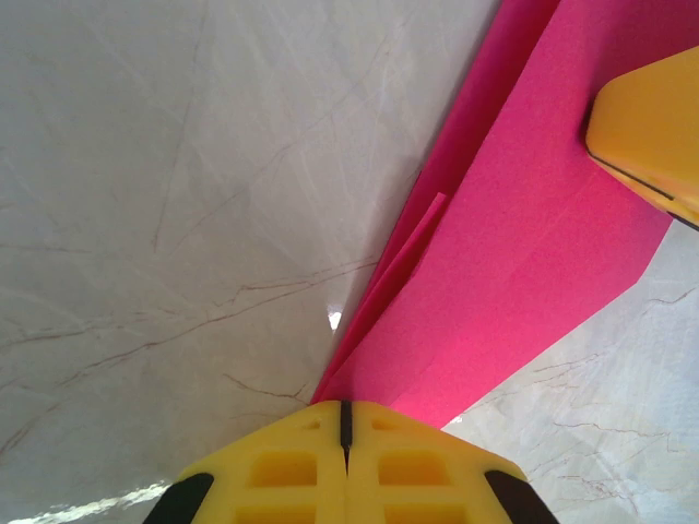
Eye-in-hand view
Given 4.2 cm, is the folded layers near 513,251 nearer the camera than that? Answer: No.
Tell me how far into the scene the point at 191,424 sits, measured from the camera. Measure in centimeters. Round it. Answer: 8
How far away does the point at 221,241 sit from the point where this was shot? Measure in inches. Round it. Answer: 3
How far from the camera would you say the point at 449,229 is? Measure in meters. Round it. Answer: 0.09
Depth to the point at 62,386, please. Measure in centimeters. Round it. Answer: 6
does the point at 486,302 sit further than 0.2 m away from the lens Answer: No.
